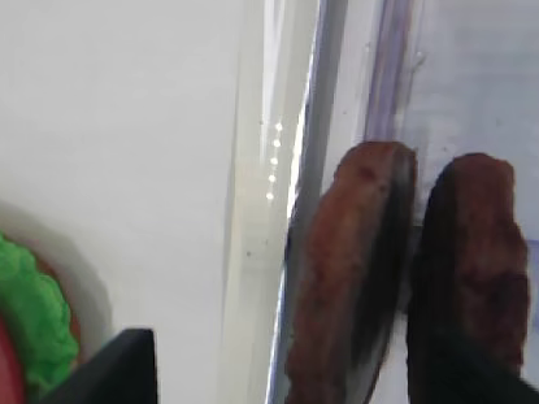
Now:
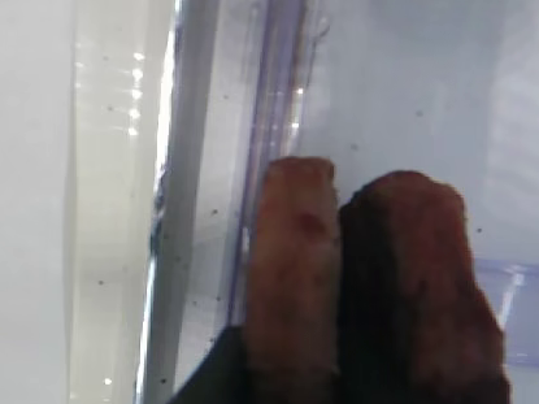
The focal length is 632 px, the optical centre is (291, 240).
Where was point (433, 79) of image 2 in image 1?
[507, 96]
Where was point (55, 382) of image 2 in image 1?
[212, 330]
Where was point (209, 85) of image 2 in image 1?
[333, 104]
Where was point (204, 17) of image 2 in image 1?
[330, 55]
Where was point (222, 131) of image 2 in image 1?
[341, 138]
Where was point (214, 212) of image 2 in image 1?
hidden
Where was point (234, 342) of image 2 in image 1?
on the gripper
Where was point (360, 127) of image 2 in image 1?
[448, 134]
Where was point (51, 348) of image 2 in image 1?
[211, 303]
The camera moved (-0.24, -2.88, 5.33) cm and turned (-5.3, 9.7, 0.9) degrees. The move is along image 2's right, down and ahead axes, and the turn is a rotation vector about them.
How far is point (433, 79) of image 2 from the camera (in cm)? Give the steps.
Same point in image 1: (507, 96)
Lens distortion: small
With the camera's turn undone = (507, 96) rotated by (5.3, -9.7, -0.9) degrees = (394, 38)
Disparity in y = 38 − 79 = -41 px
Pixels from centre = 38 − 240 = -202 px
Depth = (focal length × move down − pixels from centre × move ahead) / disparity = (632 × (-2.88) − (-202) × 5.33) / (-41) = (-1820.16 − (-1076.66)) / (-41) = -743.5 / (-41) = 18.1 cm
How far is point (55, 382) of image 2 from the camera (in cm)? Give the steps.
Same point in image 1: (212, 330)
Lens distortion: small
With the camera's turn undone = (212, 330) rotated by (5.3, -9.7, -0.9) degrees = (102, 275)
Disparity in y = 275 − 382 = -107 px
Pixels from centre = 275 − 240 = 35 px
Depth = (focal length × move down − pixels from centre × move ahead) / disparity = (632 × (-2.88) − 35 × 5.33) / (-107) = (-1820.16 − 186.55) / (-107) = -2006.71 / (-107) = 18.8 cm
